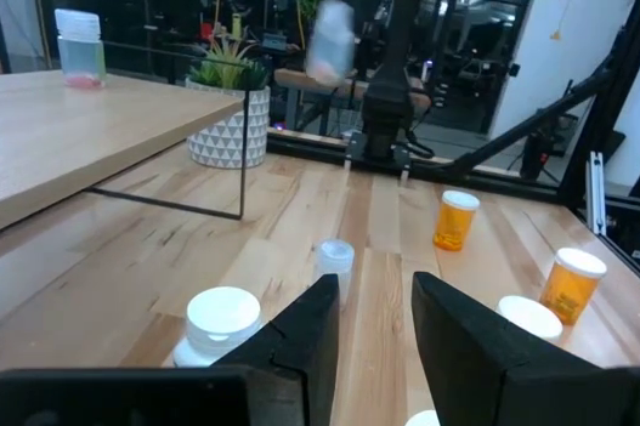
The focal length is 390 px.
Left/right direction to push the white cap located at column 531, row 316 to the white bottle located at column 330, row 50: left.
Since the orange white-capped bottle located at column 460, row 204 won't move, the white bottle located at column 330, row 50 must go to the right in the image to meet it.
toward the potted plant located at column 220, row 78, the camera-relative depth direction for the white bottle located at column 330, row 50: farther
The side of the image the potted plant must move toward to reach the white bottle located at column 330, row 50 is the right.
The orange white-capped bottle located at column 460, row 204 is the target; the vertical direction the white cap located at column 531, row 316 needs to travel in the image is up.
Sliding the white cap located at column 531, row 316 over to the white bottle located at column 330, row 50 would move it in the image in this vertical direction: up.
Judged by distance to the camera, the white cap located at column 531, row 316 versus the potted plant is closer.
